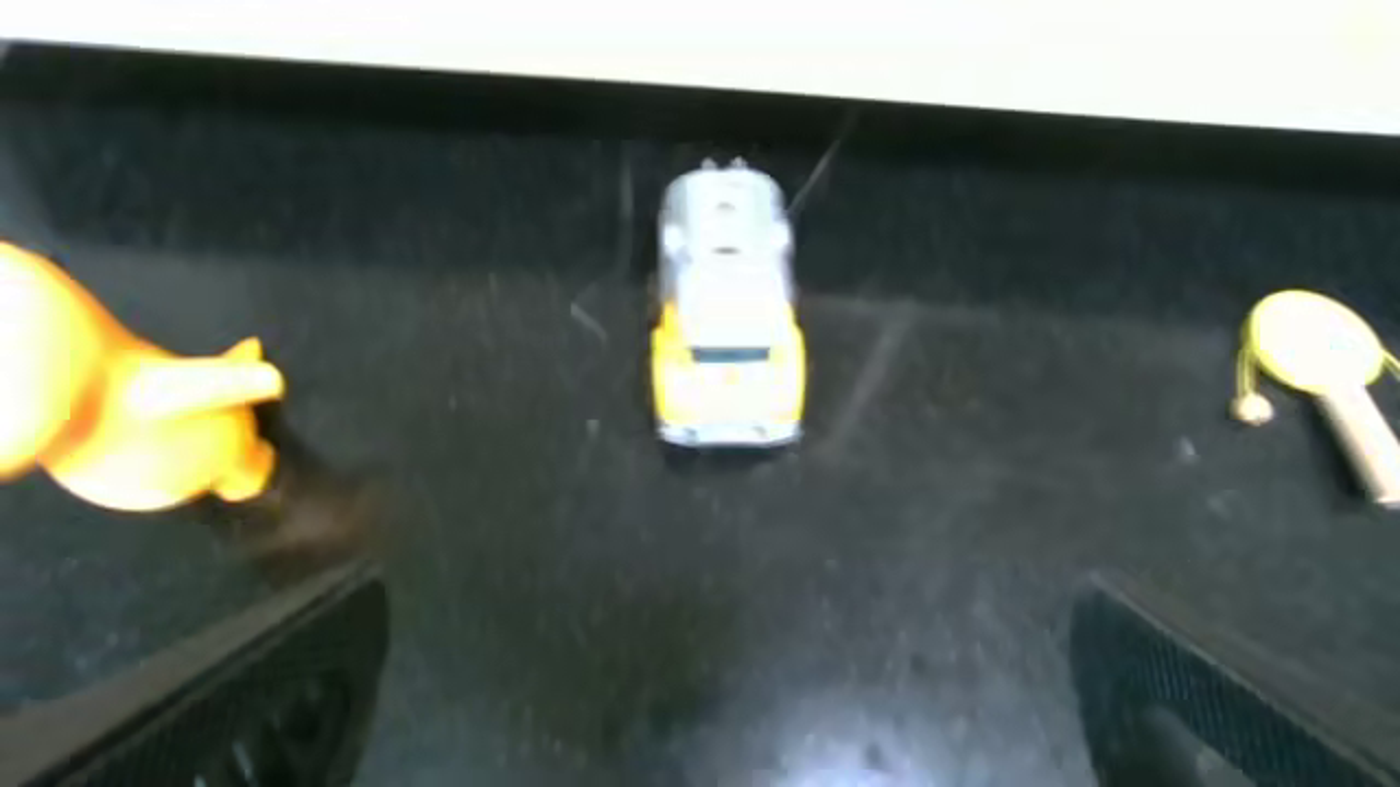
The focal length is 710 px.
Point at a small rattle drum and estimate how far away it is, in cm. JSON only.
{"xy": [1324, 383], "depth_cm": 31.7}
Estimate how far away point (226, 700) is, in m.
0.069
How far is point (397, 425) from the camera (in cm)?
31.1
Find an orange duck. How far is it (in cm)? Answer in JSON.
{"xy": [121, 405], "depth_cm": 22.2}
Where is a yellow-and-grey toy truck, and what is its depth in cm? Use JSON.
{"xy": [731, 307], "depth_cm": 25.9}
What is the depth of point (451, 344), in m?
0.330
